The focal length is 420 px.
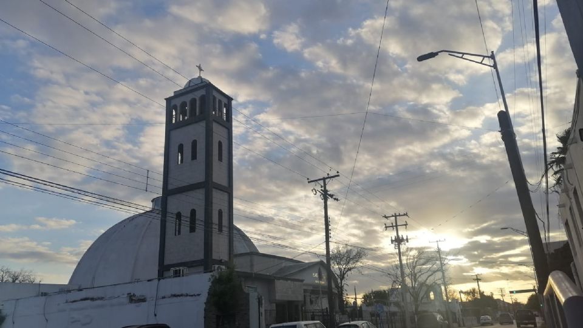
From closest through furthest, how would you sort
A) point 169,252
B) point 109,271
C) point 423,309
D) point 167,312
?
point 167,312 < point 169,252 < point 109,271 < point 423,309

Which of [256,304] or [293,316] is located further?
[293,316]

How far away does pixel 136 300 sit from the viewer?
77.1ft

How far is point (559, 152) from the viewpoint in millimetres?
27938

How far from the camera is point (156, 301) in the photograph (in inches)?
902

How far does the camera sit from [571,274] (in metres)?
34.1

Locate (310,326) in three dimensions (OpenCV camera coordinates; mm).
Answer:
(828, 7033, 18000)

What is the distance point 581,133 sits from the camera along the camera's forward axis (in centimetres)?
1105

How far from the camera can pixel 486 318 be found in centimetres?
6819

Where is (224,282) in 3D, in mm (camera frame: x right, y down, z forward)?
(-3467, 6103, 21484)

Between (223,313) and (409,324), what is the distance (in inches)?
1348

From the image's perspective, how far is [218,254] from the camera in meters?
30.7

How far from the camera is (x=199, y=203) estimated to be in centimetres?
3194

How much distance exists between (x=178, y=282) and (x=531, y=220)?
1784 cm

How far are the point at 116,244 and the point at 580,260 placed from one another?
37.3m

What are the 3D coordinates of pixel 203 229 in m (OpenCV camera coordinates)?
(-6.46, 4.85, 30.59)

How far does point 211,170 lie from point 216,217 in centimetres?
365

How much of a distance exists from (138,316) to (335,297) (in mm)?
34602

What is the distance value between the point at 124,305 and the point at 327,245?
44.0ft

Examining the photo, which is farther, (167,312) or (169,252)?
(169,252)

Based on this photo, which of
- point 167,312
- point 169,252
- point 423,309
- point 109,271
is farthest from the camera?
point 423,309

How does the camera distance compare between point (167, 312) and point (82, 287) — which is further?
point (82, 287)

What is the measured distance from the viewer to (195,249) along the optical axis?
100 ft
